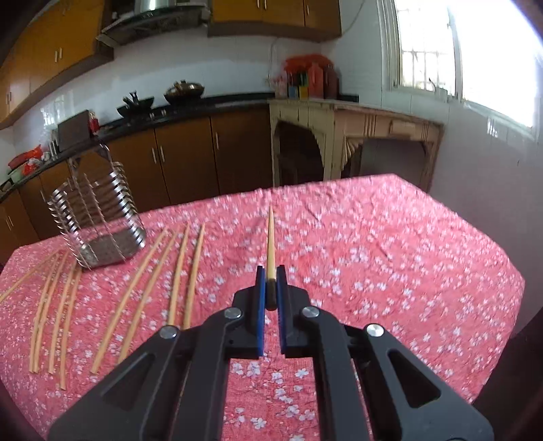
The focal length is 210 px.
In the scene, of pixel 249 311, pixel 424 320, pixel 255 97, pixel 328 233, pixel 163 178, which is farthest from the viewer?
pixel 255 97

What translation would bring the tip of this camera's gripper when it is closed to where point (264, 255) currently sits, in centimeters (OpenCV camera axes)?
(-1.0, 0.9, 14.5)

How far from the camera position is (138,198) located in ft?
4.14

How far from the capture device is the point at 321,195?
41.7 centimetres

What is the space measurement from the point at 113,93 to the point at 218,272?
197.5 centimetres

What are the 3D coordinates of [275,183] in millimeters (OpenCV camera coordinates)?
(32, -272, 1474)

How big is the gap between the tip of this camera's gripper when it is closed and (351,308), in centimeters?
12.4

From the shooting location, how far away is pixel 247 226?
0.33 meters

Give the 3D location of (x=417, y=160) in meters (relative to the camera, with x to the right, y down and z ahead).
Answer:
(0.943, -0.389, 1.058)

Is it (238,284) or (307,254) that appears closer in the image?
(238,284)

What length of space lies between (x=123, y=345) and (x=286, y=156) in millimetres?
1195

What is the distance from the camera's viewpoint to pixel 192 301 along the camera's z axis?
0.685 ft

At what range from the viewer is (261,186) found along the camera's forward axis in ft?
5.12

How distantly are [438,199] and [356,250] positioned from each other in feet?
3.64

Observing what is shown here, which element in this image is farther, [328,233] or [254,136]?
[254,136]

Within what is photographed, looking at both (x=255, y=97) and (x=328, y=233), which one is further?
(x=255, y=97)

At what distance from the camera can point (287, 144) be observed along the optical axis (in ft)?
4.41

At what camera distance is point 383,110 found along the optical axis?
24.86 inches

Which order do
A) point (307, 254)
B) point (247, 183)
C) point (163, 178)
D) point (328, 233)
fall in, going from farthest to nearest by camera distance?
point (247, 183) > point (163, 178) > point (328, 233) > point (307, 254)

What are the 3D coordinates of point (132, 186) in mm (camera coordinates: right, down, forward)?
(-953, -242, 1201)

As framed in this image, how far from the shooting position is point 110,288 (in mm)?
212

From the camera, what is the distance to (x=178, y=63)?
1259 millimetres

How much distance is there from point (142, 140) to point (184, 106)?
0.42 meters

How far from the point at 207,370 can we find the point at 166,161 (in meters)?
1.41

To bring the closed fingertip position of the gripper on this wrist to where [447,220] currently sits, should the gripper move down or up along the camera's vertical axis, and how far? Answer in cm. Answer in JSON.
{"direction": "up", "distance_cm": 3.9}

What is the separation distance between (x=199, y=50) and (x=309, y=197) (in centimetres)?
178.5

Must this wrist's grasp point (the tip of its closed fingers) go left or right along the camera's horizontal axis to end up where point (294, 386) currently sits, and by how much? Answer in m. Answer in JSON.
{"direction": "right", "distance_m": 0.019}
